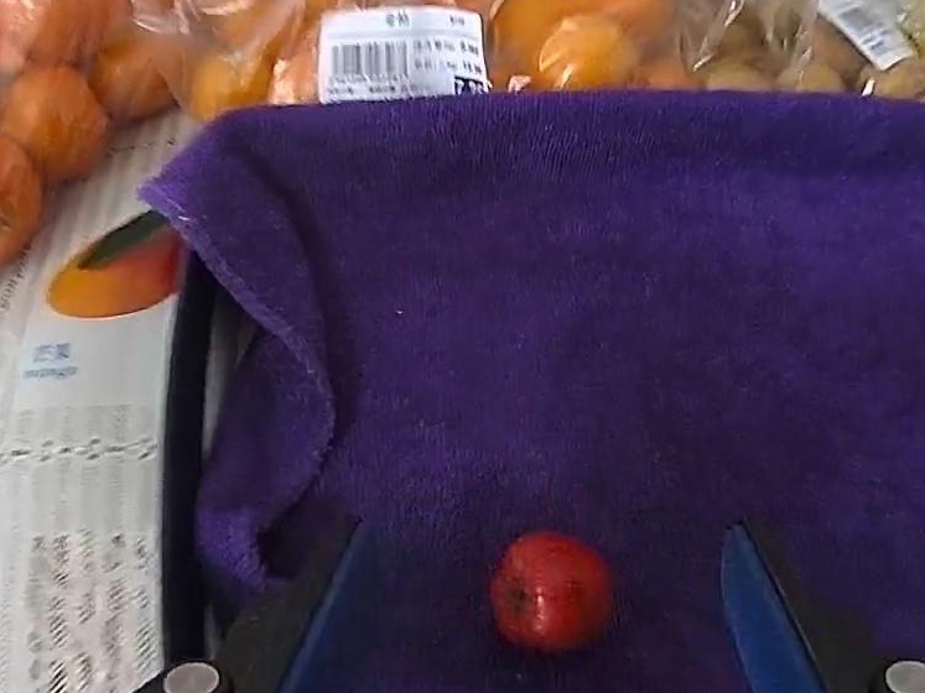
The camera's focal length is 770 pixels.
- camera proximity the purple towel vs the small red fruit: The small red fruit.
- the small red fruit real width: 2.5 cm.
